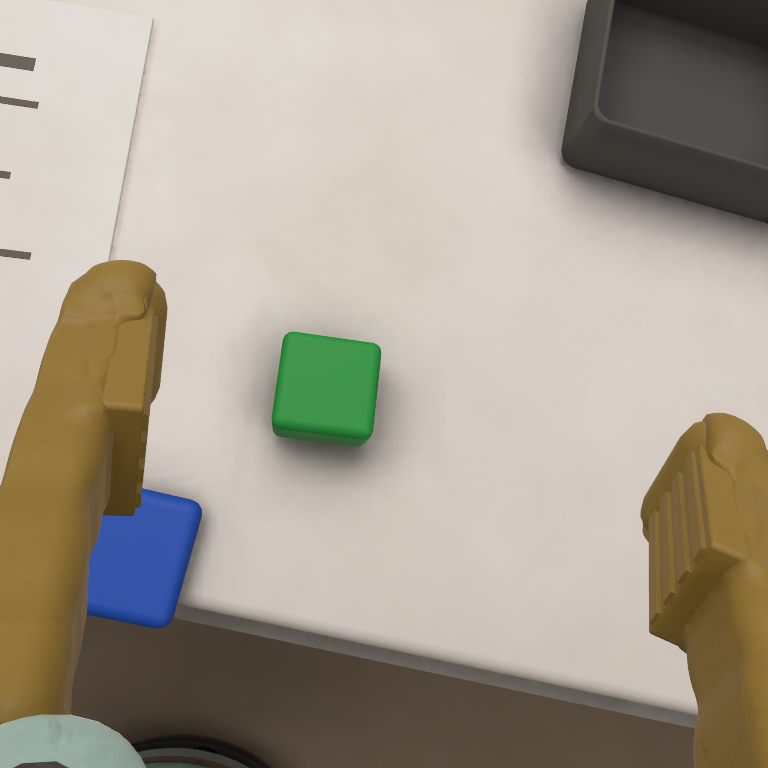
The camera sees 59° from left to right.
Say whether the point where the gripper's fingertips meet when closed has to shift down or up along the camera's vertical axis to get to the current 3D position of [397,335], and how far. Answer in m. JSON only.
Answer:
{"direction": "up", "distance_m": 0.030}

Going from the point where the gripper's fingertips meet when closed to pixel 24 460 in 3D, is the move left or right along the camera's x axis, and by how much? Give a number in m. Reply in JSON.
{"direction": "left", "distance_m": 0.051}

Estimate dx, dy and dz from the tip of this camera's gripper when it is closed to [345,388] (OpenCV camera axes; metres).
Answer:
(-0.026, -0.001, 0.196)

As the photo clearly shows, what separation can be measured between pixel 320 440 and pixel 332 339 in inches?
2.09

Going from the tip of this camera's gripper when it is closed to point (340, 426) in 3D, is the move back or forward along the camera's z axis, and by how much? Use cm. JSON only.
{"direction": "forward", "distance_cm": 19.2}

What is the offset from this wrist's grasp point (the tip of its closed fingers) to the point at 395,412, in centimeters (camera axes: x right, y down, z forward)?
(-0.1, 1.2, 23.3)

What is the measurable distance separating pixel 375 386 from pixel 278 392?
0.156 ft

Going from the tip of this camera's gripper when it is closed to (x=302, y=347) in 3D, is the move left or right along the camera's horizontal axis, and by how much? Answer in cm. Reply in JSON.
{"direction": "left", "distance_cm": 4.7}

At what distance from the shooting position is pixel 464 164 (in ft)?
1.34

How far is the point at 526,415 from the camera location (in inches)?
14.93

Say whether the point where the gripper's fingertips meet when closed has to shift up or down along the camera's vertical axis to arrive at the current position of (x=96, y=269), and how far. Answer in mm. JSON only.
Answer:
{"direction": "up", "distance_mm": 23}

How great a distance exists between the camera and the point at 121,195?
374 millimetres

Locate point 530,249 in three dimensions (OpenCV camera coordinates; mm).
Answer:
(87, -80, 402)

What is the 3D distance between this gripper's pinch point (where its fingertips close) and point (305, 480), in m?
0.23

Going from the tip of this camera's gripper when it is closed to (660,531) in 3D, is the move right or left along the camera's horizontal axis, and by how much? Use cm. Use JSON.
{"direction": "right", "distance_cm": 4.5}

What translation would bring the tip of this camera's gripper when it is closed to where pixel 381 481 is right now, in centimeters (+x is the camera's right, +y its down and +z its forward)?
(-0.9, 4.9, 22.4)

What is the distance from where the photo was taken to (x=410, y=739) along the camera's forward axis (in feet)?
3.35

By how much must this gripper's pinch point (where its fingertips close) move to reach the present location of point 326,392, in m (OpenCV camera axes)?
(-0.035, 0.001, 0.194)

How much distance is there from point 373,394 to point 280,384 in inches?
1.80

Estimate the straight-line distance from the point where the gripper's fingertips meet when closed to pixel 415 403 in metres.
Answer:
0.24
